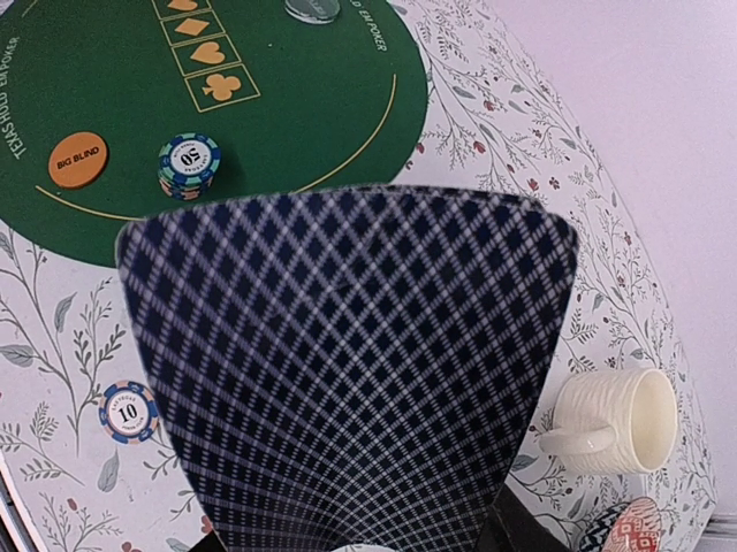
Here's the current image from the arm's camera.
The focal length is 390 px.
more remote of the spot at (587, 79) and the spot at (36, 245) ... the spot at (587, 79)
the spot at (276, 288) depth from viewpoint ... 46 mm
the spot at (670, 74) z-depth ... 340 mm
the spot at (204, 496) camera distance ... 51 mm
the spot at (218, 515) camera distance ... 54 mm
sensor-to-spot at (209, 123) distance ... 276 mm
